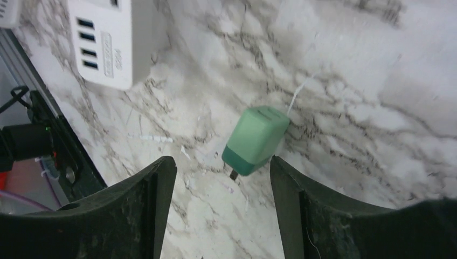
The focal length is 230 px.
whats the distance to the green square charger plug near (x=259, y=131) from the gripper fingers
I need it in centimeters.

Around 3.2 cm

